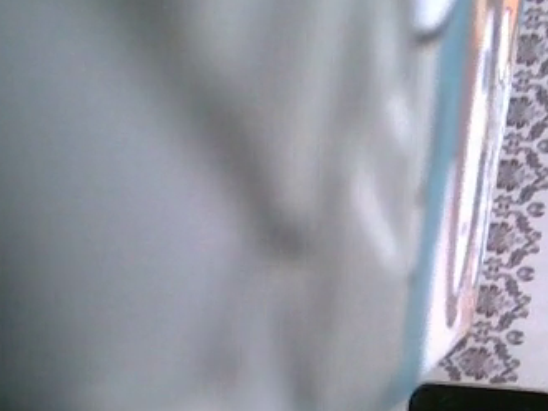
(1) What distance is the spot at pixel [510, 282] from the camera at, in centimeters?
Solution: 63
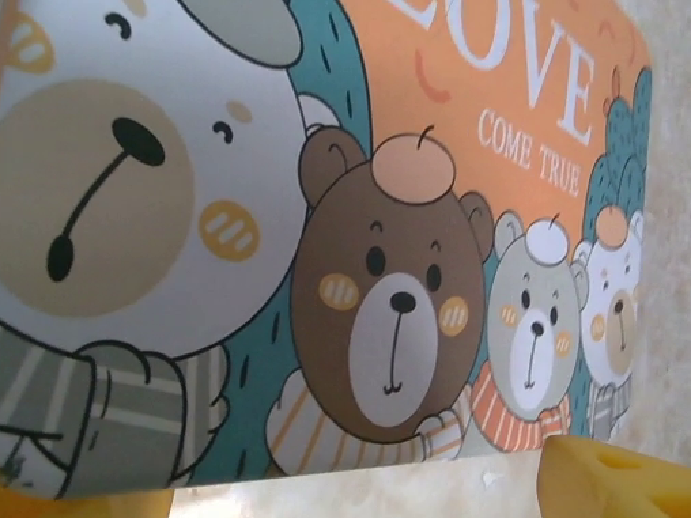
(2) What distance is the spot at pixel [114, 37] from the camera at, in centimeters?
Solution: 6
